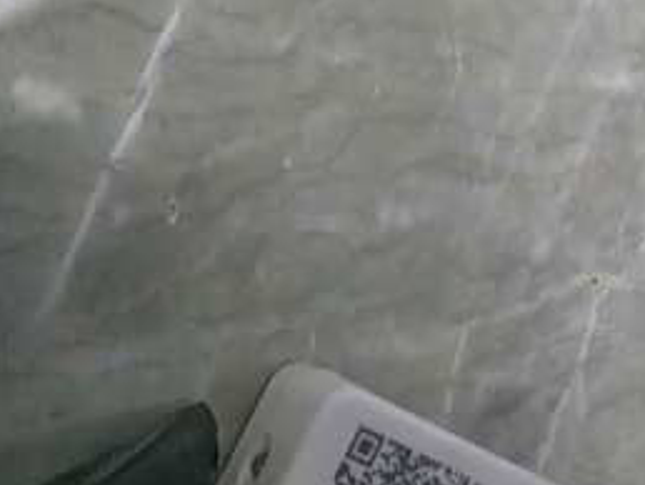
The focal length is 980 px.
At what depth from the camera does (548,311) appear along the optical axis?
0.634ft

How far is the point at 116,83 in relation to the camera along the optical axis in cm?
14.8

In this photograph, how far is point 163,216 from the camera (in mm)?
154

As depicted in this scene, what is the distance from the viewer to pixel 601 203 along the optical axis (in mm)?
197

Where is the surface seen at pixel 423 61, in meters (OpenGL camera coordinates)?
(0.018, 0.031, -0.173)

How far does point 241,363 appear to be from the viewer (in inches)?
6.40

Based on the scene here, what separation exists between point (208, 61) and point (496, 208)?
2.40 inches

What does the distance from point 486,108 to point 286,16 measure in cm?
4.2

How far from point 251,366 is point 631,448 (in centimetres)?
9.6

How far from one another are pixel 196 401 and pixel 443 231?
0.05 metres

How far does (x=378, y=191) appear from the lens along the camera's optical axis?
17.1 cm

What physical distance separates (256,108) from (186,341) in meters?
0.04

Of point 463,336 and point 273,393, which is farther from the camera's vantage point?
point 463,336

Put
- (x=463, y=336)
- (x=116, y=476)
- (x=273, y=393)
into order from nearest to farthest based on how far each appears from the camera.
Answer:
(x=116, y=476)
(x=273, y=393)
(x=463, y=336)

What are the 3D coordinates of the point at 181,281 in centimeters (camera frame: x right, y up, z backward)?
(-2.1, -0.6, -15.6)

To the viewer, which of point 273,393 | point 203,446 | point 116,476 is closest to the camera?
point 116,476

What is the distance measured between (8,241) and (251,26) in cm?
4.8

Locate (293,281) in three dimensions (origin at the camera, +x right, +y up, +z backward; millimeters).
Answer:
(-4, -7, -165)

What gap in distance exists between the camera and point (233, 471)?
0.16 m

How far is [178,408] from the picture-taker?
158 mm

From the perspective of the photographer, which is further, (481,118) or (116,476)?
(481,118)

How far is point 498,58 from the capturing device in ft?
0.59
